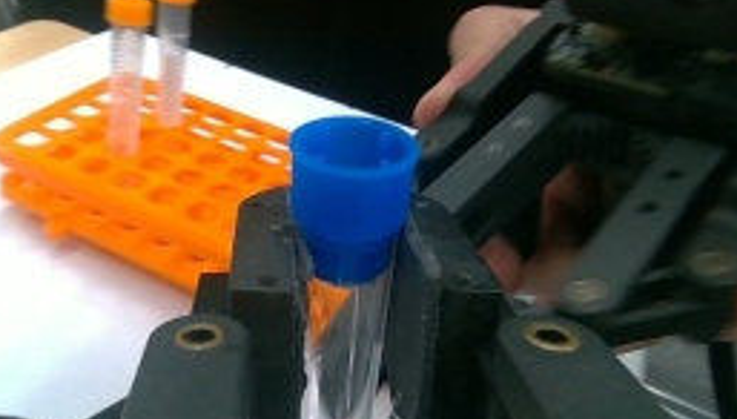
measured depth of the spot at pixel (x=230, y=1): 1.215 m.
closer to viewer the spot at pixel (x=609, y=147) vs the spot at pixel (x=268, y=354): The spot at pixel (x=268, y=354).
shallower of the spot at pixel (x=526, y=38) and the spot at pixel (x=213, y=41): The spot at pixel (x=526, y=38).
